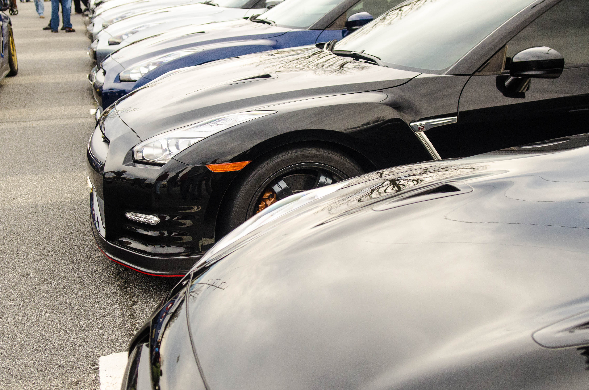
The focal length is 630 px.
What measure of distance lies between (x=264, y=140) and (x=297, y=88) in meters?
0.47

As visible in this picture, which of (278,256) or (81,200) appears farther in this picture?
(81,200)

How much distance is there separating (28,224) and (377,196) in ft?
9.06

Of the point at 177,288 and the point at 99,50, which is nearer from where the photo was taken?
the point at 177,288

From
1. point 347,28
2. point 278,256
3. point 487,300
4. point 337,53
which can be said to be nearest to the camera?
point 487,300

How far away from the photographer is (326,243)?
67.9 inches

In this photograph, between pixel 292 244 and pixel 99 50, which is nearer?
pixel 292 244

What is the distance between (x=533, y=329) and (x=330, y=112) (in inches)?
75.7

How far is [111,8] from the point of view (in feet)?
35.2

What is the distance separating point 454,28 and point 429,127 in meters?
0.75

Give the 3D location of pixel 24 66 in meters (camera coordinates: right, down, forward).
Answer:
(-4.34, -2.07, 10.02)

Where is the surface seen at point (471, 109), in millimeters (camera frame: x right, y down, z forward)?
(886, -431, 3187)

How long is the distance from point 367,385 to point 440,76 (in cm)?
231

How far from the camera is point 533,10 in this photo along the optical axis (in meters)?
3.35

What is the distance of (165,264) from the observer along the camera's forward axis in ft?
9.55

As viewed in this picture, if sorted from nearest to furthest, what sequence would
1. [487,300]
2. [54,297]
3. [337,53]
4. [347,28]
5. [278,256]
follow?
[487,300]
[278,256]
[54,297]
[337,53]
[347,28]

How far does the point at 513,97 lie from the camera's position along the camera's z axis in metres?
3.23

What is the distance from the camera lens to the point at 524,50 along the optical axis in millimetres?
3054

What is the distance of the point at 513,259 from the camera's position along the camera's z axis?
4.85 ft

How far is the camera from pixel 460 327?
1.28 metres

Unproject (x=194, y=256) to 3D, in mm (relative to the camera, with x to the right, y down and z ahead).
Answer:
(-462, 285, 2917)

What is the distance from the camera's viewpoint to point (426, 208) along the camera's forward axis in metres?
1.82

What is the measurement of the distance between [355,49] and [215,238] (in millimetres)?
1656
